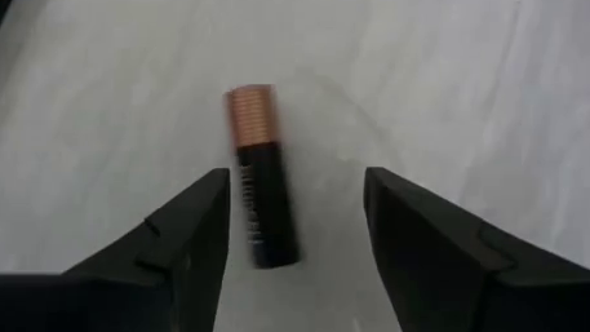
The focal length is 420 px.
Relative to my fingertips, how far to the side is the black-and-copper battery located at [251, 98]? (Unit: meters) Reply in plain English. Laterally, the black-and-copper battery located at [251, 98] lies away from the gripper tips by 0.011 meters to the left.
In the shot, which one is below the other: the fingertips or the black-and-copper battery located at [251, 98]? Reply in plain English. In the shot, the fingertips are below the black-and-copper battery located at [251, 98].
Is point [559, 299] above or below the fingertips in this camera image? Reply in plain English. In the camera image, point [559, 299] is below the fingertips.
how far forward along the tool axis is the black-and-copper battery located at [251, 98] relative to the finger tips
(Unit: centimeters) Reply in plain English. The forward offset of the black-and-copper battery located at [251, 98] from the gripper's fingertips along the approach axis is 0.7 centimeters.
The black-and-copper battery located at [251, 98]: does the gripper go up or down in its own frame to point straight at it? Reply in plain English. In the gripper's own frame, pointing straight at the black-and-copper battery located at [251, 98] requires the gripper to move up.
